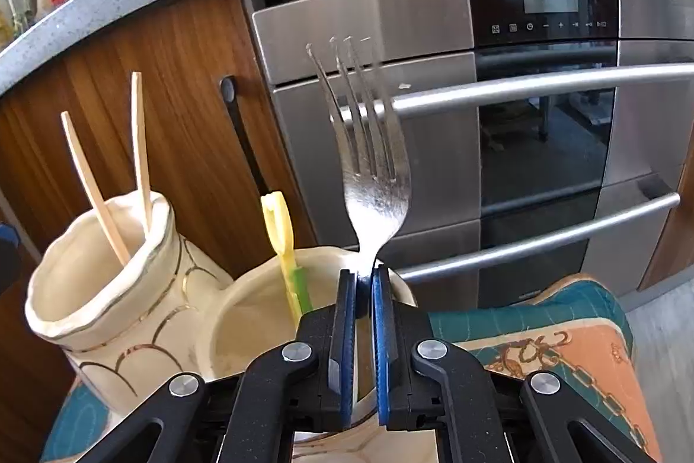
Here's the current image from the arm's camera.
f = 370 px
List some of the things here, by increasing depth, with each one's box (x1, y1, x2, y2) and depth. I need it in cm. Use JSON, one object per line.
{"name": "cream ceramic cup", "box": [25, 192, 232, 416], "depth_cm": 9.9}
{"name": "wooden chopstick", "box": [132, 72, 152, 238], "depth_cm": 12.7}
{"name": "yellow plastic utensil", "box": [261, 191, 312, 327], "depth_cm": 13.4}
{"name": "cream ceramic cup", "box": [196, 247, 415, 380], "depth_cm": 13.7}
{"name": "wooden chopstick", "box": [61, 111, 130, 267], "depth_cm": 14.2}

